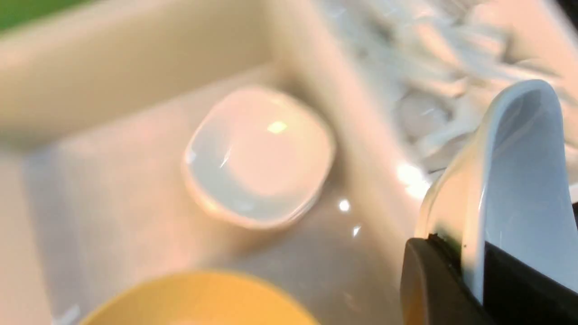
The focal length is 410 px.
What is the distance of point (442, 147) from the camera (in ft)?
1.346

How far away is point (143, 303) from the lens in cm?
31.5

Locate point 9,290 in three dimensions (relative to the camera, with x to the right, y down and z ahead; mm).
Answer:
(-259, 113, 376)

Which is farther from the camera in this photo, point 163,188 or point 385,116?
point 163,188

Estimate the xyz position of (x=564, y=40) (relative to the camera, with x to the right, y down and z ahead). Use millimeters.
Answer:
(267, -124, 398)

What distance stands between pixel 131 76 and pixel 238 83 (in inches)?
4.64

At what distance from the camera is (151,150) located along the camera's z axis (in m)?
0.467

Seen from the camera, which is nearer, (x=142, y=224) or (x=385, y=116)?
(x=385, y=116)

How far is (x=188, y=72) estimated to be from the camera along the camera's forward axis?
1.511ft

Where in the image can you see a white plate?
(519, 180)

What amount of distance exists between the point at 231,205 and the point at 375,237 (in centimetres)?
15.7

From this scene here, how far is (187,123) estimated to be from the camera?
1.560ft

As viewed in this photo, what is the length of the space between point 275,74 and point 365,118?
18.3 centimetres

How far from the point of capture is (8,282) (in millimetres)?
379

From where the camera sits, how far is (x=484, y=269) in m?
0.096

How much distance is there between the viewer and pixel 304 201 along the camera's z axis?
35.7cm

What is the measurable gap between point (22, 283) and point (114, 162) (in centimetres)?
14.9
